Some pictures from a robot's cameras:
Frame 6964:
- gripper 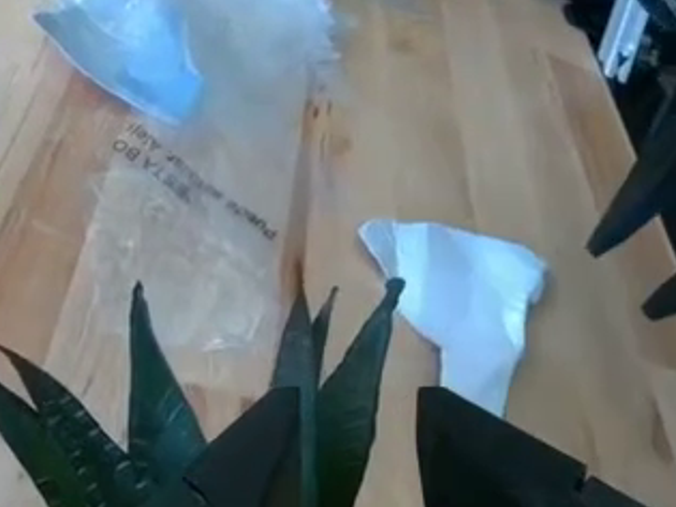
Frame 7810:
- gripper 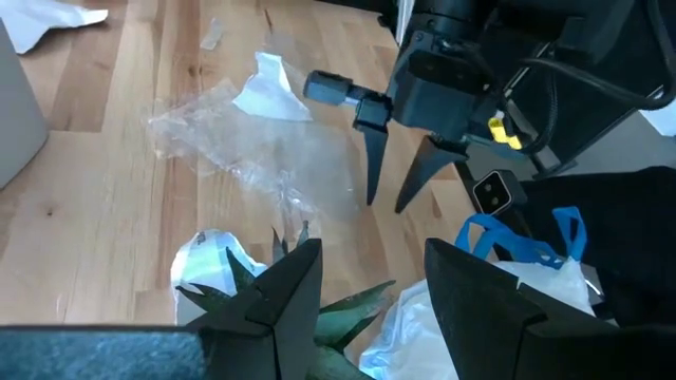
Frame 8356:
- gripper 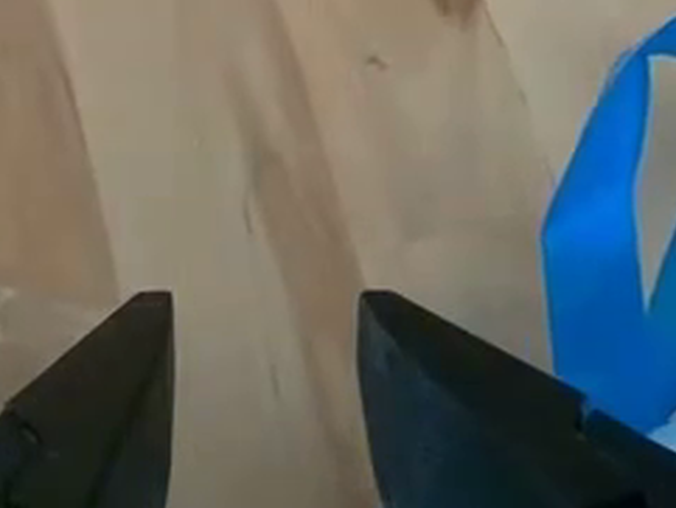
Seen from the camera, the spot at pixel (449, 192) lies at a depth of 18 cm.
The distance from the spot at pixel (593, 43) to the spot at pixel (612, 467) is 15 cm.
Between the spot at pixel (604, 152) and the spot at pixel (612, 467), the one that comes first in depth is the spot at pixel (612, 467).
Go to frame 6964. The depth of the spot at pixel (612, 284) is 37 cm.
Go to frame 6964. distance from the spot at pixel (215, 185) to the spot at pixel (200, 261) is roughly 4 cm
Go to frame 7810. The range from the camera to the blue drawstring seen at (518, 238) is 36 cm.
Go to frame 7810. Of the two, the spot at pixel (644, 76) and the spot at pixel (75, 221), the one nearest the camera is the spot at pixel (75, 221).
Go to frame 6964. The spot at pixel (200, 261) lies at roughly 27 cm from the camera.
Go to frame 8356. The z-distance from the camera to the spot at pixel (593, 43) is 20 cm.
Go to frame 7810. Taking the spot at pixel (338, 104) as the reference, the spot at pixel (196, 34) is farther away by 18 cm.
